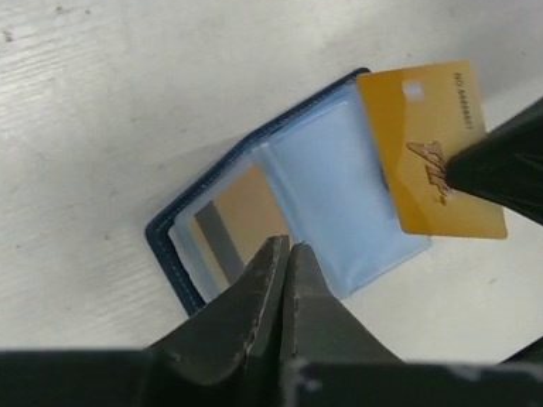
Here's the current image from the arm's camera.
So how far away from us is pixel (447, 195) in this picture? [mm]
244

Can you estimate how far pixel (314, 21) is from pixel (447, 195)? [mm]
111

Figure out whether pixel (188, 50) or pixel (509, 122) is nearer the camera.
pixel (509, 122)

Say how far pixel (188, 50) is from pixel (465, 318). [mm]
228

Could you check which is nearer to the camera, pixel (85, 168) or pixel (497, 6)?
pixel (85, 168)

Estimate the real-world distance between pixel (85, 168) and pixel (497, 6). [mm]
246

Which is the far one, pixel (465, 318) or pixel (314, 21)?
pixel (465, 318)

